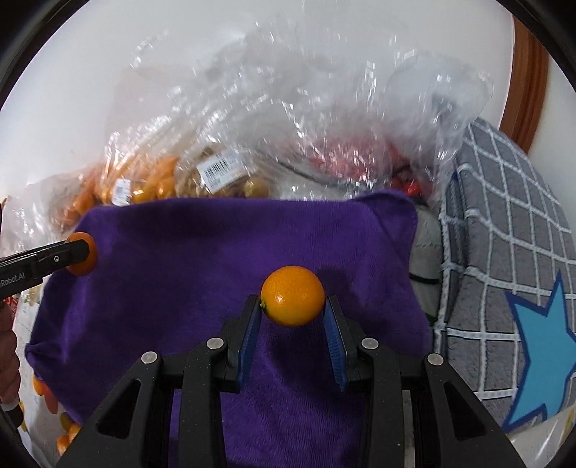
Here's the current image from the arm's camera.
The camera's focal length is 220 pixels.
Looking at the small orange at pixel x=292, y=296, how wide is it in centimetres?
To fit around the small orange at pixel x=292, y=296, the fingers should spread 3.4 cm.
Can you tell me whether the purple towel at pixel x=180, y=265 or the small orange at pixel x=292, y=296 is closer to the camera?
Comparing how far the purple towel at pixel x=180, y=265 and the small orange at pixel x=292, y=296 are from the camera, the nearer is the small orange.
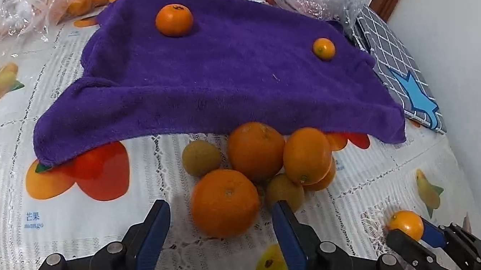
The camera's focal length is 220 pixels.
Looking at the large orange at pixel x=224, y=209, how wide is it in centimetres?
To fit around the large orange at pixel x=224, y=209, the fingers should spread 3.8 cm.
Can you tell me whether the purple towel at pixel x=246, y=63 or the large orange at pixel x=224, y=209 is closer to the camera?
Comparing how far the purple towel at pixel x=246, y=63 and the large orange at pixel x=224, y=209 are from the camera, the nearer is the large orange.
